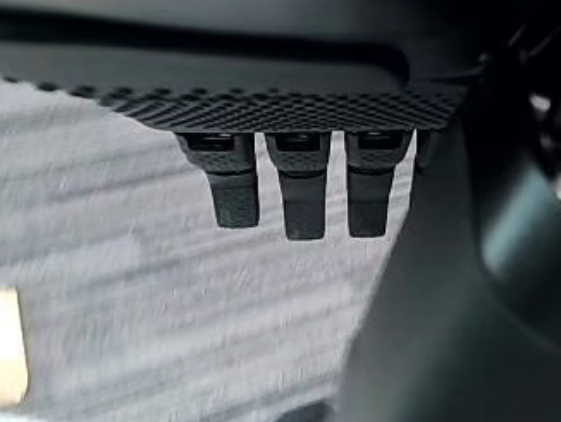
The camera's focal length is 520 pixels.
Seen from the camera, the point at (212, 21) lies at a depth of 2.4 inches.
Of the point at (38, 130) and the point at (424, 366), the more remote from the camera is the point at (38, 130).
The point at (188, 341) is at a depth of 25.3 inches.
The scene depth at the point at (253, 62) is 2.7 inches.
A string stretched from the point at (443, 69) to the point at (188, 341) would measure 24.2 inches.
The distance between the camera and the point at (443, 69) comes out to 2.6 inches.
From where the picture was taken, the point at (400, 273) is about 3.2 inches away.
